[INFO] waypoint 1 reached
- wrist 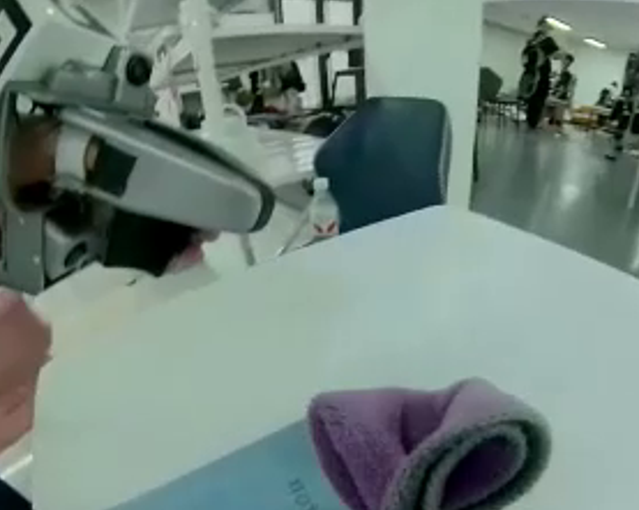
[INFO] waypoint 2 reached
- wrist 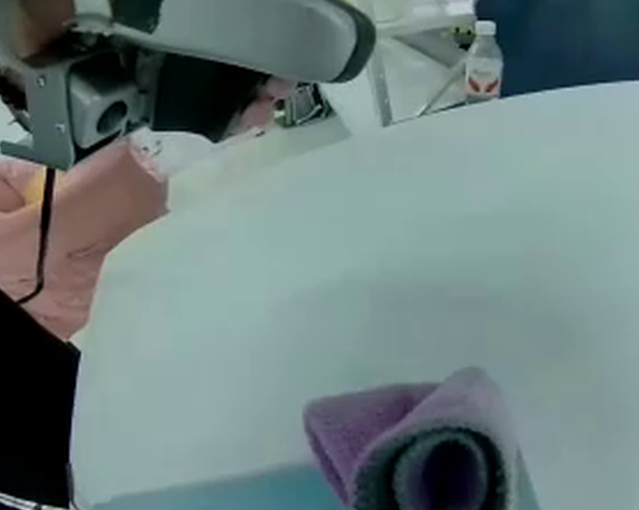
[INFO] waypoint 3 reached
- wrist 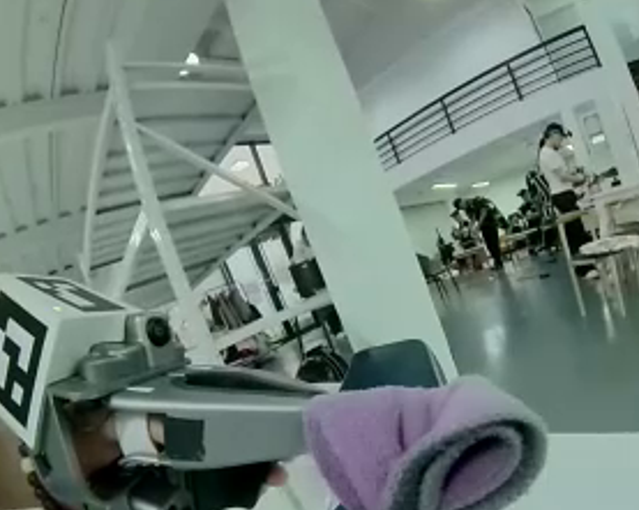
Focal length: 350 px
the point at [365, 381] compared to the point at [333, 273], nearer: The point at [365, 381].
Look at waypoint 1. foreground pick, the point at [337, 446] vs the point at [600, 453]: The point at [337, 446].
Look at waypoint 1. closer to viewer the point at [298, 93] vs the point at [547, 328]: The point at [547, 328].
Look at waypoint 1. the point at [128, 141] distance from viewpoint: 159 mm.
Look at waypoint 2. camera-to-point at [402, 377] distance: 149 mm.
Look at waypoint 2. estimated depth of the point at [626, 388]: 106 mm.
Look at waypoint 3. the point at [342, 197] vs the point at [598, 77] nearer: The point at [342, 197].
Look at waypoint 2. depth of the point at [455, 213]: 212 mm.
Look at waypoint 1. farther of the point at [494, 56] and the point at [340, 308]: The point at [494, 56].
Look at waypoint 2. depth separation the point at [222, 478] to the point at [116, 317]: 115 mm.
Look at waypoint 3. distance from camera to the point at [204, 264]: 2110 mm.
